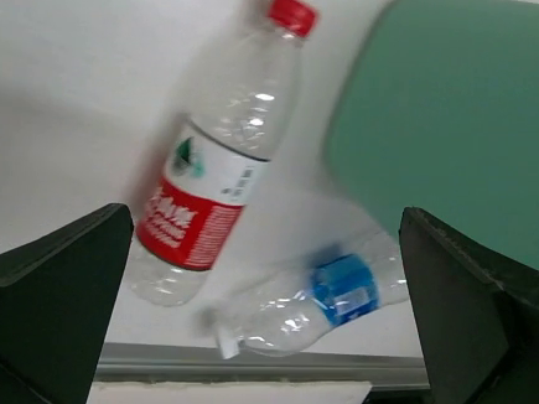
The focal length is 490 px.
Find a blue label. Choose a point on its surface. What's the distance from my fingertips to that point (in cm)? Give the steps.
Where the fingertips would meet: at (263, 215), depth ≈ 14.9 cm
Blue label: at (343, 283), depth ≈ 43.5 cm
Ahead = object depth - fingertip depth = 43.5 - 14.9 = 28.6 cm
Right of the fingertips ≈ 6.2 cm
Down from the fingertips ≈ 9.2 cm
Total distance = √(ahead² + right² + down²) = √(28.6² + 6.2² + 9.2²) = 30.7 cm
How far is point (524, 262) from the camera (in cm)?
25.6
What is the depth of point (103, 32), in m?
0.300
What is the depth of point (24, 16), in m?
0.278
